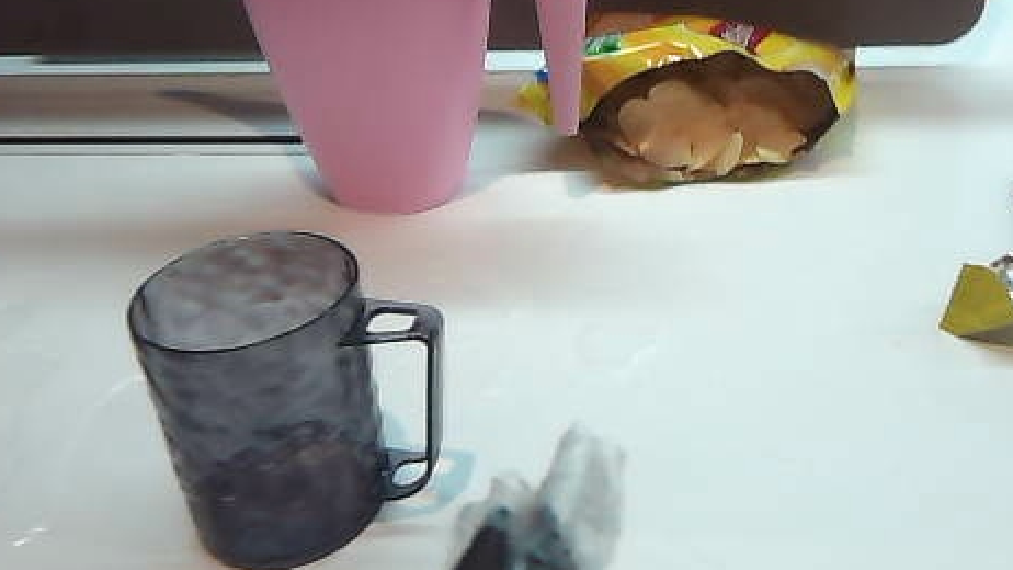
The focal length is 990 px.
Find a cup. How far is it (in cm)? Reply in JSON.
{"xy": [319, 476], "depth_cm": 35.1}
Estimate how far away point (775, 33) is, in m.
0.692
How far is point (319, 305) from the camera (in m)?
0.362
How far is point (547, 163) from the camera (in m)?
0.655
